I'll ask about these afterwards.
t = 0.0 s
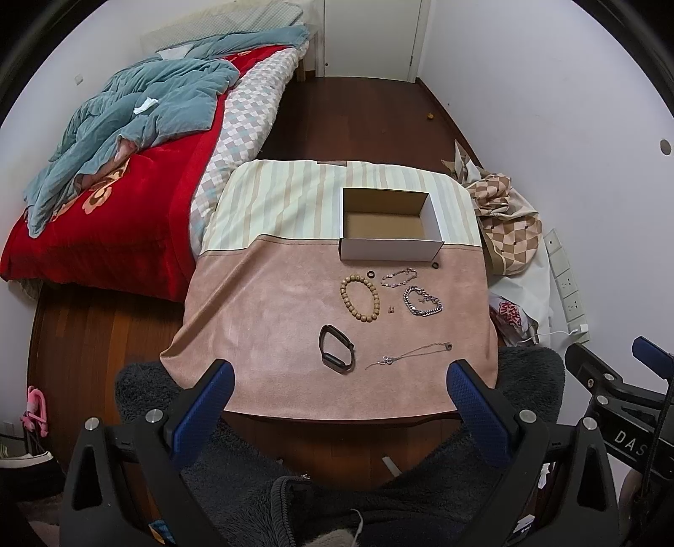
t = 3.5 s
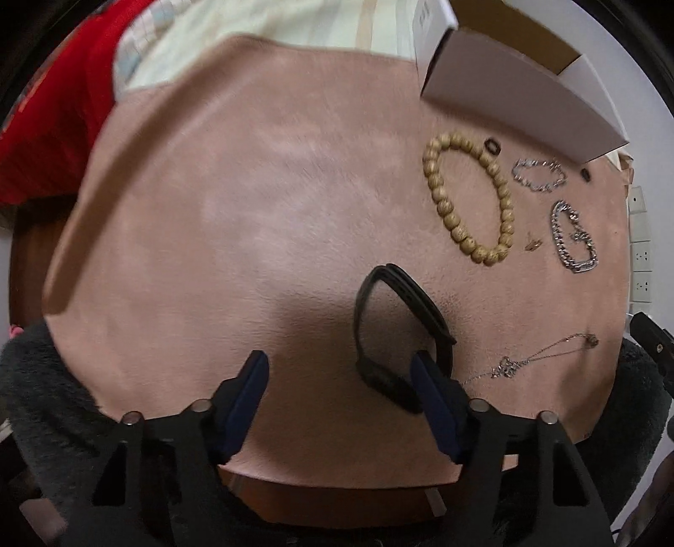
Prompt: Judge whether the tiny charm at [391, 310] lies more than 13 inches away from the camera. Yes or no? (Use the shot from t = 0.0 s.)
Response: Yes.

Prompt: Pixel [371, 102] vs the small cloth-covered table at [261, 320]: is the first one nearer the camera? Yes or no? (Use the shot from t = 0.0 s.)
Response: No.

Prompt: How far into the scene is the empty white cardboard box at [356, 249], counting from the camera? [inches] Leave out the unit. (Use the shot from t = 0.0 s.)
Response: 17.2

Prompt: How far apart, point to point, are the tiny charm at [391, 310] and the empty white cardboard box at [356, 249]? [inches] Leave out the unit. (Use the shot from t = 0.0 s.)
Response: 4.7

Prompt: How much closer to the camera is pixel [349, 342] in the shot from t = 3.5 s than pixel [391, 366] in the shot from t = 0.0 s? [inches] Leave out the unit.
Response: 10.9

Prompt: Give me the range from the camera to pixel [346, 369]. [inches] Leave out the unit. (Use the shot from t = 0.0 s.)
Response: 15.3

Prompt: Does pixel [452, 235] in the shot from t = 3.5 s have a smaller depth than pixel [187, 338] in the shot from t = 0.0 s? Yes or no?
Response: Yes.

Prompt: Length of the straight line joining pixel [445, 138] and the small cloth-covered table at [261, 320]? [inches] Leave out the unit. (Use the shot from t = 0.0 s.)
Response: 64.9

